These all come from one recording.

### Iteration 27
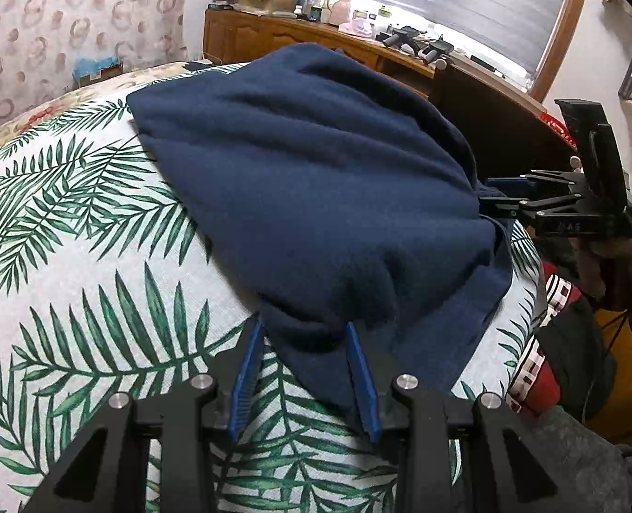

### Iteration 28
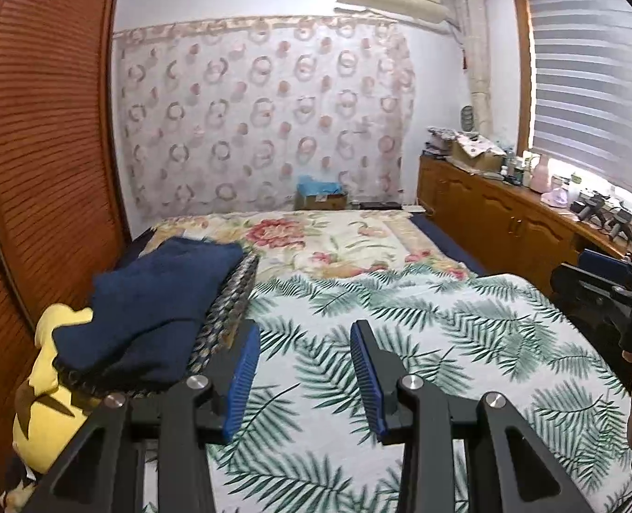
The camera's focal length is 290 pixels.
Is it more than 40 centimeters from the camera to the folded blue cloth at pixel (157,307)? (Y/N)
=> N
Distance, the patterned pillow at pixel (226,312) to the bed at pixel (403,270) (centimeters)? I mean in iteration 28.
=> 71
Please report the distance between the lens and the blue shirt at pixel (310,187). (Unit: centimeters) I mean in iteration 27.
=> 16
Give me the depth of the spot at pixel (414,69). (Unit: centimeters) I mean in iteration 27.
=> 92
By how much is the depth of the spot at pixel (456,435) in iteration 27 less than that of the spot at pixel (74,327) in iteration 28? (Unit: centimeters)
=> 12
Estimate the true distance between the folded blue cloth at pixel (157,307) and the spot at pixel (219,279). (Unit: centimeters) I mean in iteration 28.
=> 9
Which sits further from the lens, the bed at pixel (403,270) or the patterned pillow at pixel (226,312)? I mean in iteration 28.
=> bed
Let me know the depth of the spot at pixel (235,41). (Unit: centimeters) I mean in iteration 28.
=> 150
